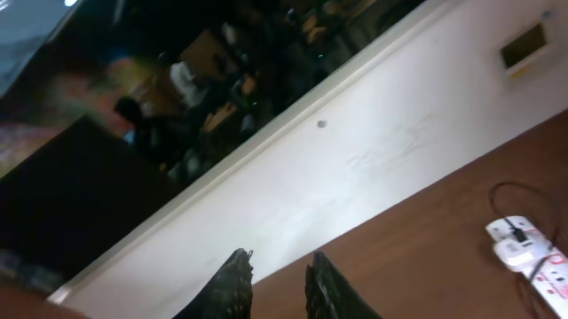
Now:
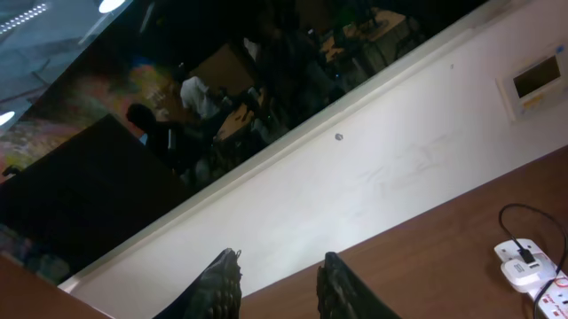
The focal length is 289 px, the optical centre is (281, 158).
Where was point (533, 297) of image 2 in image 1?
[527, 275]
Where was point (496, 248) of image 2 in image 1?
[488, 227]
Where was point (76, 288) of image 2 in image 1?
[69, 296]
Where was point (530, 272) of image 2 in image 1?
[523, 251]
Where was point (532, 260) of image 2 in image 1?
[525, 238]
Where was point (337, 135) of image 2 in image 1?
[320, 122]
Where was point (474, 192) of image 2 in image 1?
[464, 170]
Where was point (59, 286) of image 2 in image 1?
[50, 297]
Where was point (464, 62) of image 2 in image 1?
[448, 35]
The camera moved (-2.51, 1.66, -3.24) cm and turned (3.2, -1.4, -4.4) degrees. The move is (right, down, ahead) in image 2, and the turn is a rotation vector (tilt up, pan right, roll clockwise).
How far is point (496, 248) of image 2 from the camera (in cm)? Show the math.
Same point in image 1: (488, 227)
Lens distortion: small
With the camera's turn undone = (488, 227) rotated by (-3.2, 1.4, 4.4) degrees = (496, 262)
Shift in y = 262 - 248 = 14 px
Pixels from centre = 262 - 158 = 104 px
Depth = (focal length * move down - pixels from centre * move ahead) / shift = (289 * 1.66 - 104 * (-3.24)) / 14 = (479.74 - (-336.96)) / 14 = 816.7 / 14 = 58.3 cm
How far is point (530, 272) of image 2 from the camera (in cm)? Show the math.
Same point in image 1: (523, 251)
Lens distortion: small
With the camera's turn undone = (523, 251) rotated by (-3.2, 1.4, 4.4) degrees = (532, 291)
Shift in y = 291 - 272 = 19 px
Pixels from centre = 291 - 158 = 133 px
Depth = (focal length * move down - pixels from centre * move ahead) / shift = (289 * 1.66 - 133 * (-3.24)) / 19 = (479.74 - (-430.92)) / 19 = 910.66 / 19 = 47.9 cm
